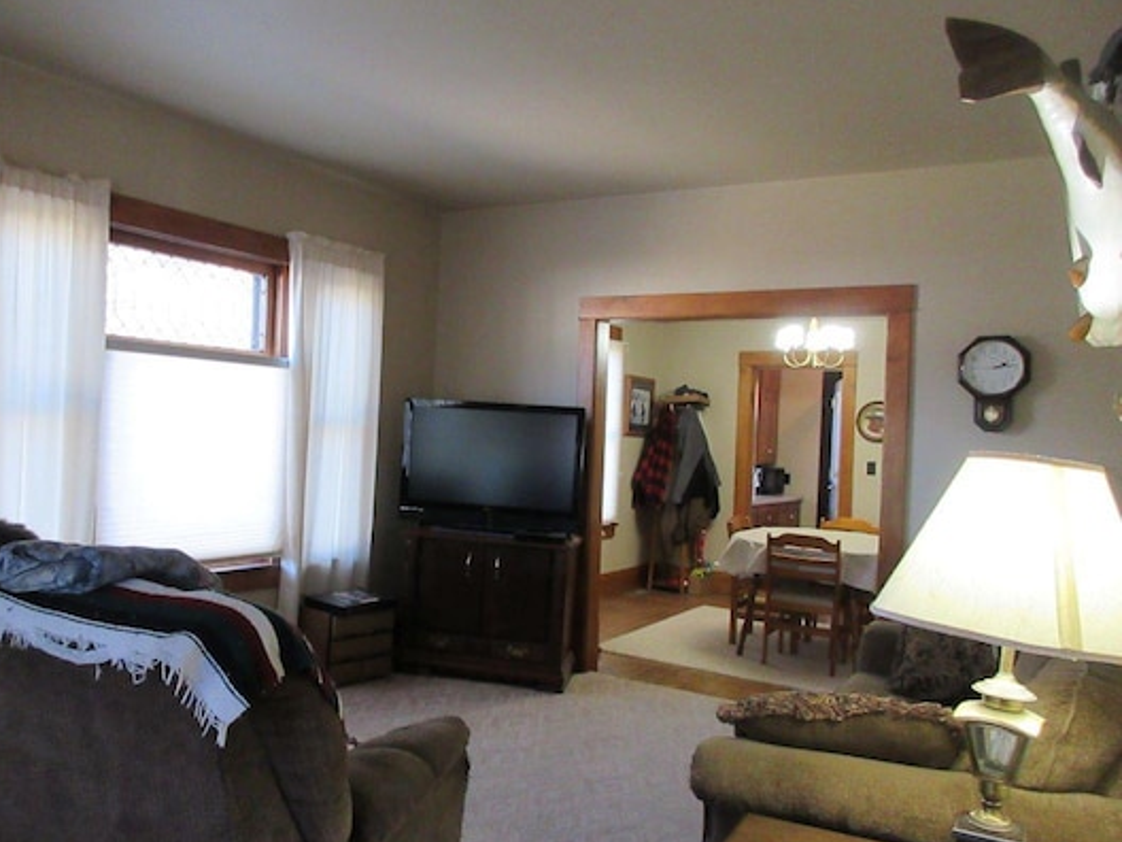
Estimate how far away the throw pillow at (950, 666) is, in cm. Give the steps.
Edge pixels: (899, 650), (996, 671)
True size: about 34.3 cm
Apparent size = sqrt((996 - 899)^2 + (671 - 650)^2) = 99 px
Focal length: about 950 px
Depth = focal length * true size / apparent size = 950 * 34.3 / 99 = 329.1 cm
